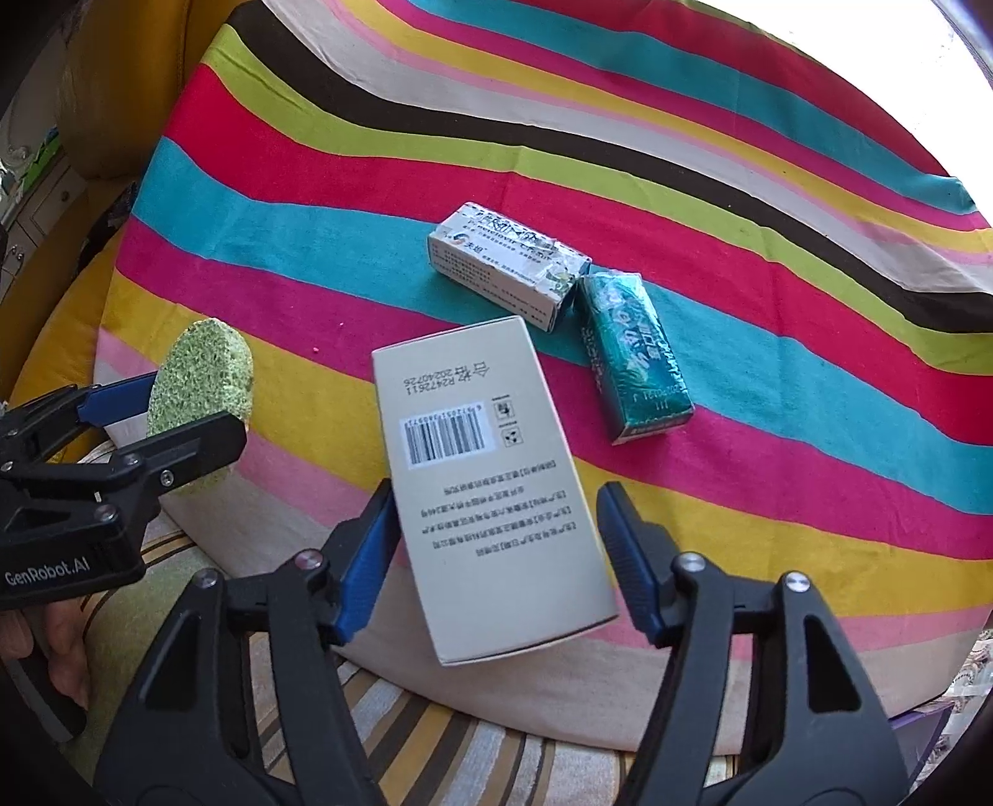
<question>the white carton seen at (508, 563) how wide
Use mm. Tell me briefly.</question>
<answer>Around 49 mm, I'd say.</answer>
